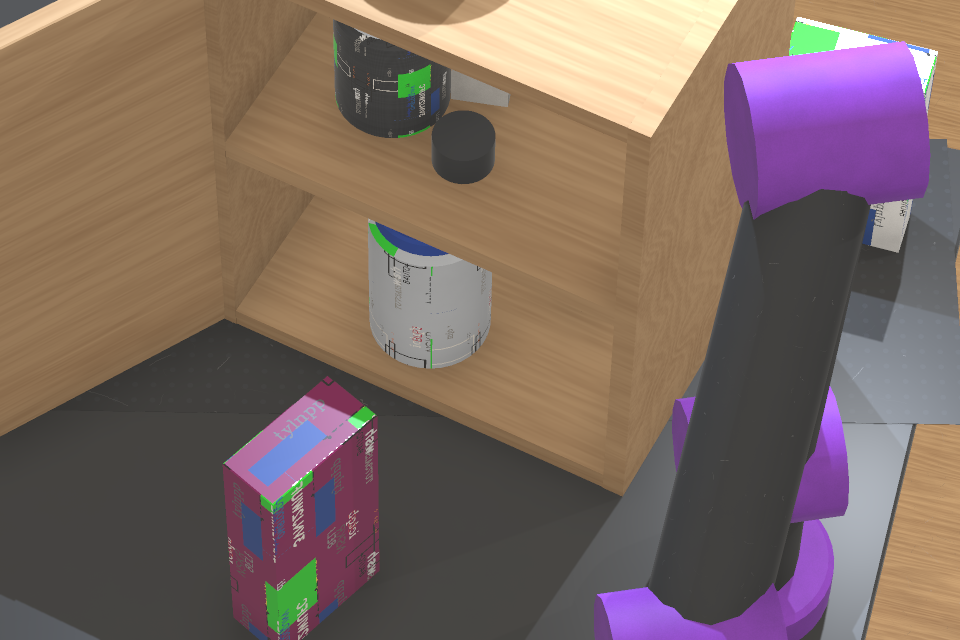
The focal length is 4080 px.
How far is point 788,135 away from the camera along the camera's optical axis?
2146 millimetres

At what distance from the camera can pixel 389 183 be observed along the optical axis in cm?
258.4

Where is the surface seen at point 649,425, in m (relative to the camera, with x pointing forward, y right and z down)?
(2.680, 0.111, 0.069)

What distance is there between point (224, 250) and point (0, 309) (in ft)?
0.572

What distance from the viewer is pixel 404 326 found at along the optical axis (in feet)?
8.822

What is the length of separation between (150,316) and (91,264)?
0.097 m

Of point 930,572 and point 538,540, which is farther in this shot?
point 930,572

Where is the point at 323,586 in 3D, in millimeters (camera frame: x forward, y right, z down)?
(2602, -100, 170)

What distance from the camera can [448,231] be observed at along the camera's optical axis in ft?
8.409

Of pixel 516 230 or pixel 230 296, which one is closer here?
pixel 516 230

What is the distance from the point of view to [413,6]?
95.47 inches

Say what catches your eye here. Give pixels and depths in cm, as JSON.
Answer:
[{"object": "cylinder", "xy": [463, 147], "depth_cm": 257.0}]

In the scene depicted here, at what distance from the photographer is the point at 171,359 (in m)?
2.750

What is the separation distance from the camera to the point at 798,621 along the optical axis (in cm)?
260.5

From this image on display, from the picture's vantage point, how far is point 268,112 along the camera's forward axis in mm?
2615

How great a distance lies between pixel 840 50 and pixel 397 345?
0.608 metres

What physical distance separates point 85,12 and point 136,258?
266 millimetres

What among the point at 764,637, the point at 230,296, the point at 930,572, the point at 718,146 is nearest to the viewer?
the point at 764,637
